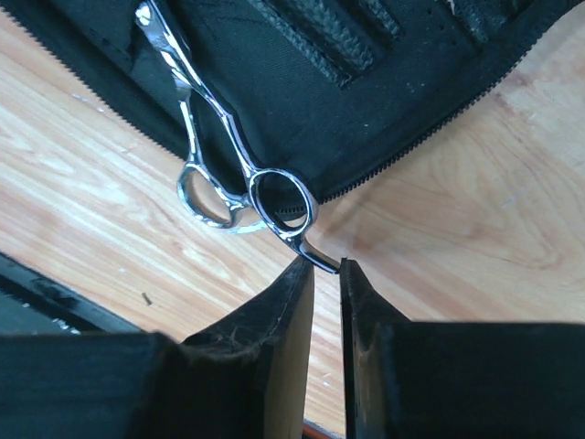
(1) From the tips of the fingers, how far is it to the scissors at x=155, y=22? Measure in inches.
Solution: 3.8 inches
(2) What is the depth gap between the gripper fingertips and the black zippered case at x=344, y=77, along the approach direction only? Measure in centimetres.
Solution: 1.8 centimetres
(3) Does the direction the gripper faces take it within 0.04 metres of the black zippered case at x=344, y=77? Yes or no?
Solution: no
